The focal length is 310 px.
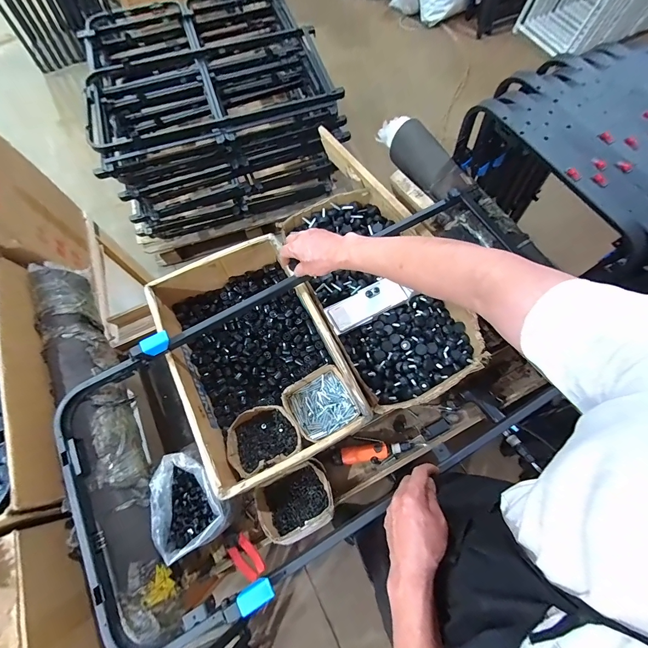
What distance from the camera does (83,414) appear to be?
2.097 ft

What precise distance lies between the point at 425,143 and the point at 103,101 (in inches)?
61.17

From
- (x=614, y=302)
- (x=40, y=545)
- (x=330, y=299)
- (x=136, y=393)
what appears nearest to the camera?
(x=614, y=302)

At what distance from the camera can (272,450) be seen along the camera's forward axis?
2.444 feet

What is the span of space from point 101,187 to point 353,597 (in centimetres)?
242.8

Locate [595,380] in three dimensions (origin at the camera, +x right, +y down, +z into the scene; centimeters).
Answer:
(22.5, 4.7, 26.1)

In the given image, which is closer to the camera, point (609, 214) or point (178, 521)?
point (609, 214)

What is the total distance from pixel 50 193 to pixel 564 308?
126.4 centimetres

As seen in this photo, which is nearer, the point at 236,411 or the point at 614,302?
the point at 614,302

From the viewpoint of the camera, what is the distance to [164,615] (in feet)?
1.828

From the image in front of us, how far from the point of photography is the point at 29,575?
0.524m

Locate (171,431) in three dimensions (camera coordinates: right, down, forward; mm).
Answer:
(-408, 287, 841)

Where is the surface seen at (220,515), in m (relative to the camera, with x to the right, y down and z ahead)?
(-0.204, 0.376, 0.618)

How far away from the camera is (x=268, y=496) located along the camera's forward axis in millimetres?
749

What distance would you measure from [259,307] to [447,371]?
516mm

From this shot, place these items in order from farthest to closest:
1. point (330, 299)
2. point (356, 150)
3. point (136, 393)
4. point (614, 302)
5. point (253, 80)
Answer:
point (356, 150) → point (253, 80) → point (136, 393) → point (330, 299) → point (614, 302)

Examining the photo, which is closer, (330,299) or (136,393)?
(330,299)

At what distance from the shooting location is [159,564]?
23.26 inches

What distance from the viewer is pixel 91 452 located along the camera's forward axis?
624 millimetres

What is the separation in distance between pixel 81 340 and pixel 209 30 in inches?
94.46

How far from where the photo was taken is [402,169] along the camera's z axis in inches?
38.08

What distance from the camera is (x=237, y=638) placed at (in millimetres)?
1134

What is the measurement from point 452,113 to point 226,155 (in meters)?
1.831
